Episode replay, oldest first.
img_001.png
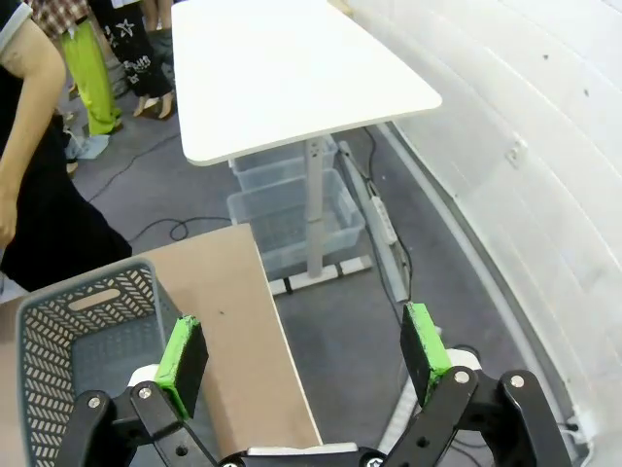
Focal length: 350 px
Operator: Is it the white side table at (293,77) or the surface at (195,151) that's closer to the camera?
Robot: The surface at (195,151)
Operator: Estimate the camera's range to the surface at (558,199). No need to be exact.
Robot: 97 centimeters
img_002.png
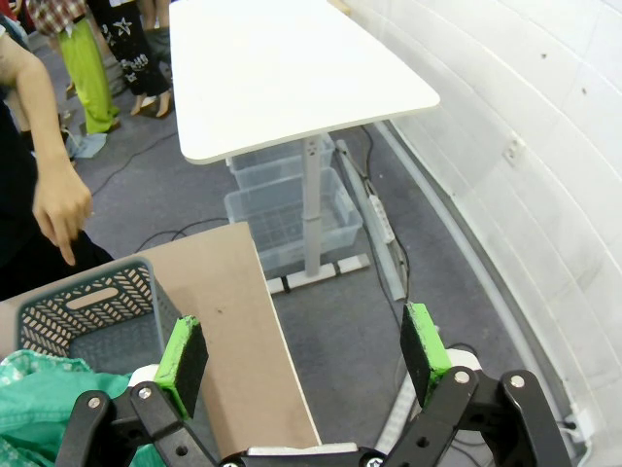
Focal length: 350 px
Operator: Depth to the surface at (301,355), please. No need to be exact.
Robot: 132 centimeters
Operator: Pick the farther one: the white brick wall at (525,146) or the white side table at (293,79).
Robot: The white brick wall
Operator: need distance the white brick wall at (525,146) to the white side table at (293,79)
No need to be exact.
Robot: 83 centimeters
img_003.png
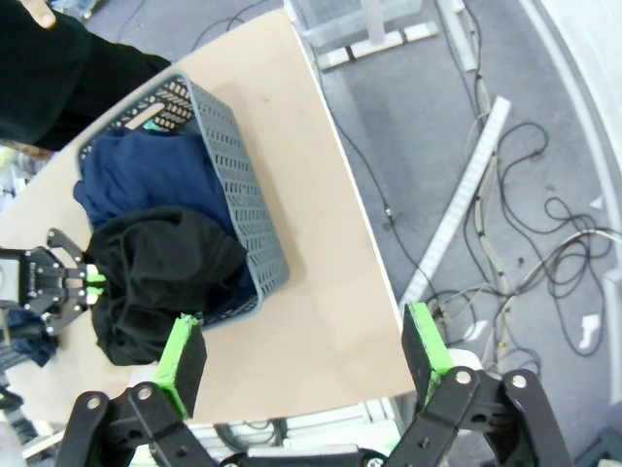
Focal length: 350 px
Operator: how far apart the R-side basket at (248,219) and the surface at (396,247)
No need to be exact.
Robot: 102 centimeters
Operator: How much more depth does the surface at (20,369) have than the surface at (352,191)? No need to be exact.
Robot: 28 centimeters
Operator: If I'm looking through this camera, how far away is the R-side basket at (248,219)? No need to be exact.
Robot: 40 centimeters
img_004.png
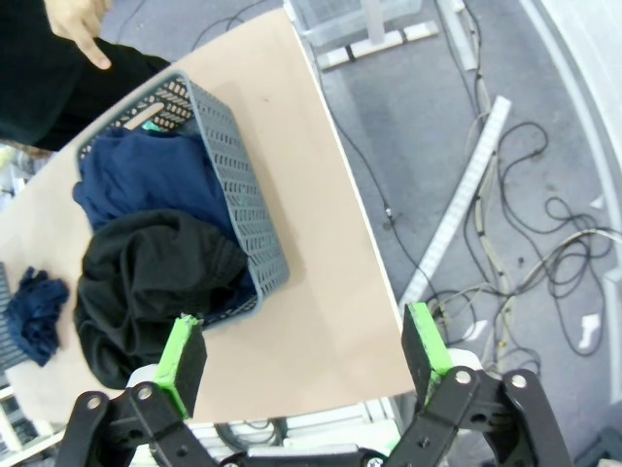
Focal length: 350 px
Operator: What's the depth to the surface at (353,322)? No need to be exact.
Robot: 47 centimeters
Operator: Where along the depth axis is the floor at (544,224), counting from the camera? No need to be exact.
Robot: 116 centimeters
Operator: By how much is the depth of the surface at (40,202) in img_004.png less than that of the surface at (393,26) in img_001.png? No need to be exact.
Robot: 94 centimeters
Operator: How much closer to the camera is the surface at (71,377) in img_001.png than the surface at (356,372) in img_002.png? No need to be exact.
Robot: 87 centimeters
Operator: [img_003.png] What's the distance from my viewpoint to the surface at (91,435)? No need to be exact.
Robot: 7 centimeters
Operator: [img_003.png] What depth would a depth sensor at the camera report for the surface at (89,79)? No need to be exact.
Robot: 64 centimeters
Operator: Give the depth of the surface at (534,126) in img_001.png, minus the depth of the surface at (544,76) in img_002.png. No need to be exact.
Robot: 14 centimeters
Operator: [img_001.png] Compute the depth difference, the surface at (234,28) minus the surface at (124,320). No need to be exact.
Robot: 54 centimeters
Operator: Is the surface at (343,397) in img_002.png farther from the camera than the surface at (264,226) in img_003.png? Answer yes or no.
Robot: Yes
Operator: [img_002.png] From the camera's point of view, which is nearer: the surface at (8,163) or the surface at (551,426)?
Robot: The surface at (551,426)
